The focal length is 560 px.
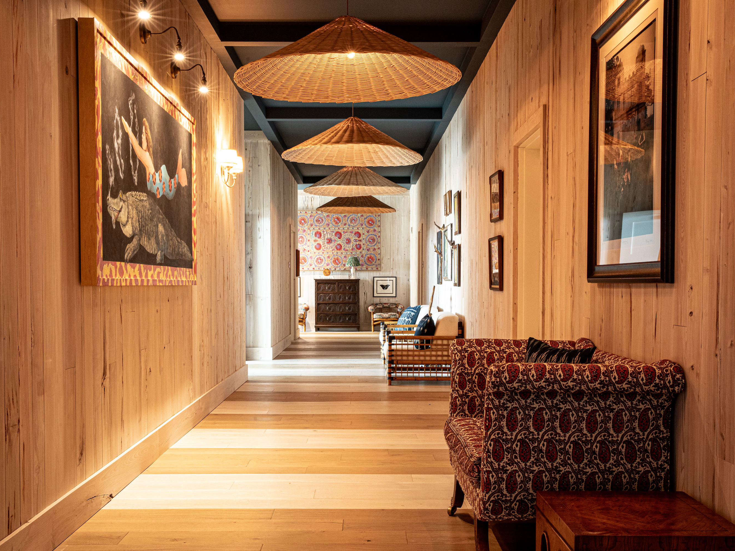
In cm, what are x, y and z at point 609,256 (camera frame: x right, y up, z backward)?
(110, 9, -255)

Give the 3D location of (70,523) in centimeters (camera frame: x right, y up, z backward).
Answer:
(-133, -111, -251)

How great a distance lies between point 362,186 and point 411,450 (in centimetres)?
363

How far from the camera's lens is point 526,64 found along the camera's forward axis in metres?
4.00

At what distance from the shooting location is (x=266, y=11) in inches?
184

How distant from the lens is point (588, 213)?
9.21 feet

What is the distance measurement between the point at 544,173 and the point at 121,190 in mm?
2524

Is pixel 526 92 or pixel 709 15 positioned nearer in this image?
pixel 709 15

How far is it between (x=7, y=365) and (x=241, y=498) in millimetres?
1357

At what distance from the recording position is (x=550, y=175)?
3501 mm

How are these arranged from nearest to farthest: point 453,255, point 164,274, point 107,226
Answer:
point 107,226
point 164,274
point 453,255

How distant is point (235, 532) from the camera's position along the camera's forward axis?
2.51 meters

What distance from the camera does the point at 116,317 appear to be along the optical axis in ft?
9.95

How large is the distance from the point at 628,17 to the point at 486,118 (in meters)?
2.95

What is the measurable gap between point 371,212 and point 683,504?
749cm

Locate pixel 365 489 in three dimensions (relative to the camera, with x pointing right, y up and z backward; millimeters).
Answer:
(-10, -1160, -3029)

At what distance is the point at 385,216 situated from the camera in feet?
47.1

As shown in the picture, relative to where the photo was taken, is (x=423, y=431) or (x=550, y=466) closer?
(x=550, y=466)

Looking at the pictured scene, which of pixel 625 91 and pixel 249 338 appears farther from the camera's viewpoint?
pixel 249 338

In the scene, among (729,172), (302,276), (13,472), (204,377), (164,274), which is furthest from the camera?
(302,276)

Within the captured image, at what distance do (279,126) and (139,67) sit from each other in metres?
4.92

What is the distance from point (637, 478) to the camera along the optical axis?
200 cm

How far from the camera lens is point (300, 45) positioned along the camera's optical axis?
2.53 meters
